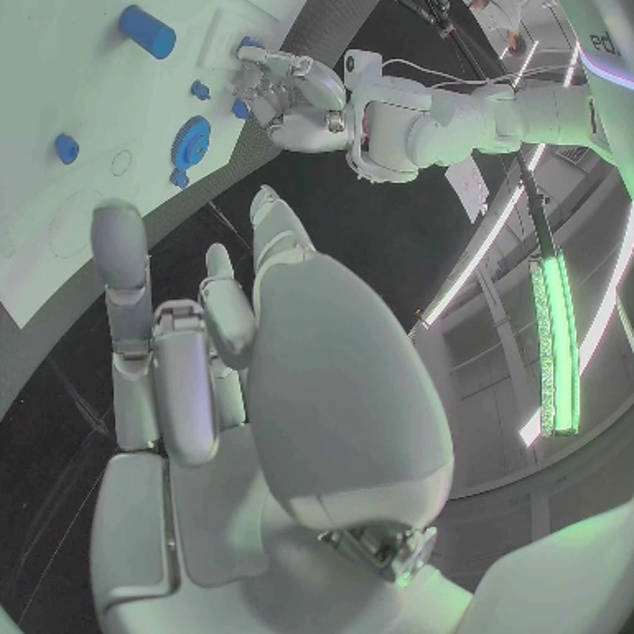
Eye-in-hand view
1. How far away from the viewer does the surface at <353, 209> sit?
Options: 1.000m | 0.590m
1.000m
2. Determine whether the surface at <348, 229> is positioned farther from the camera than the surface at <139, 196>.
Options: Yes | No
Yes
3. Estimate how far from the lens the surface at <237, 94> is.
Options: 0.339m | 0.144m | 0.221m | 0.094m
0.221m
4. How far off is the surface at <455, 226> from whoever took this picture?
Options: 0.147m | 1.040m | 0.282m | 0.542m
1.040m
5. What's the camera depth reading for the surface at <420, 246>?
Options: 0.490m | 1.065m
1.065m
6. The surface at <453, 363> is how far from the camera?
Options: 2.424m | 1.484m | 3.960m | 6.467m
2.424m
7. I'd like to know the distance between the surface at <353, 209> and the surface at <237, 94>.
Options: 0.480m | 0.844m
0.844m
